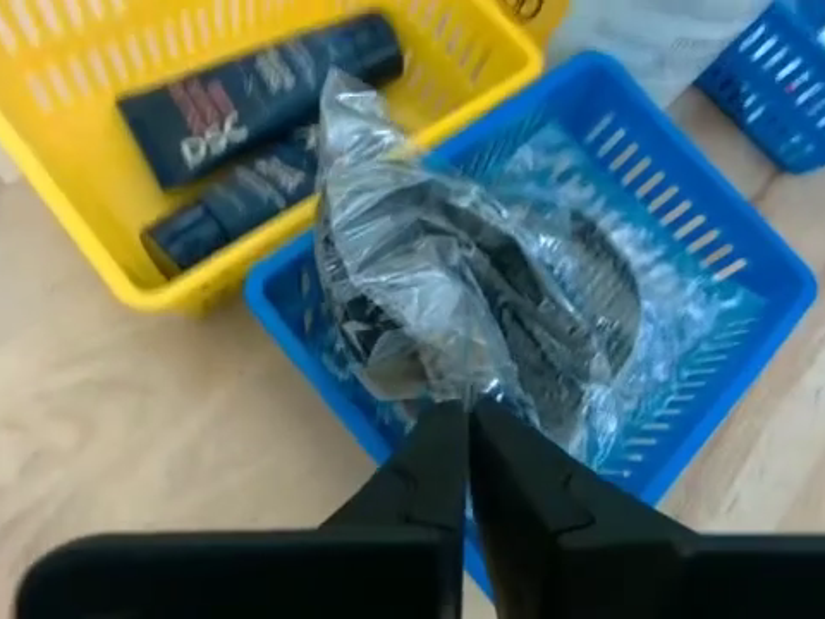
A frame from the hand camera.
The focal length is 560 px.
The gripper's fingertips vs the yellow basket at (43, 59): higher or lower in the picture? lower
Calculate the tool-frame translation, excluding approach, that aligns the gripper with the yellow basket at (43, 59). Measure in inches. 5.0 to the left and 2.9 up
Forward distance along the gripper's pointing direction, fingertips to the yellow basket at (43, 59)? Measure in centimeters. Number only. 9.8
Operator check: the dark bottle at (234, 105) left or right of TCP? left
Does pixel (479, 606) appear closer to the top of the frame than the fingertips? no
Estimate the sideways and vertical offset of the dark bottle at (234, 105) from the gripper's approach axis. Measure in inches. 2.8 to the left and 2.3 up
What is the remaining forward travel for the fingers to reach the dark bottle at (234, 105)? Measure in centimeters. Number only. 11.4
